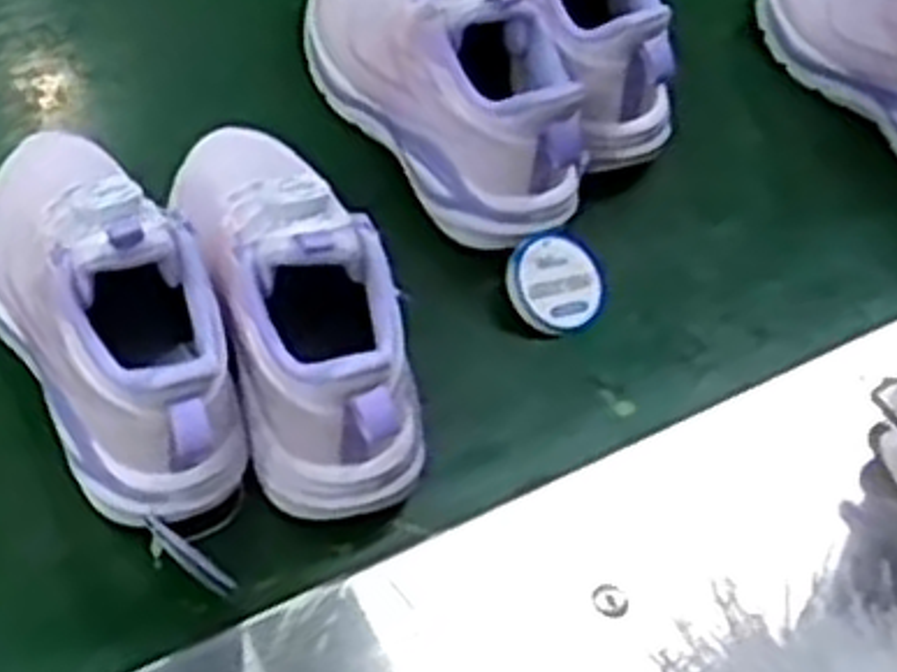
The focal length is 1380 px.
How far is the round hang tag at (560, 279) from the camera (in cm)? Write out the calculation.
Edge pixels: (554, 233), (554, 338)
Actual size ≈ 5.1 cm
Size in the image = 338 - 233 = 105 px
Distance = focal length × actual size / size in the image = 1380 × 5.1 / 105 = 67.0 cm
